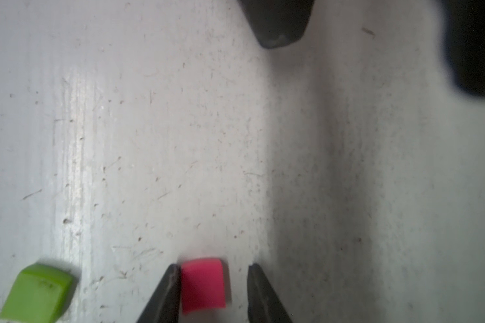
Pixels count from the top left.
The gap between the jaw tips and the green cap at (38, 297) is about 0.069 m.
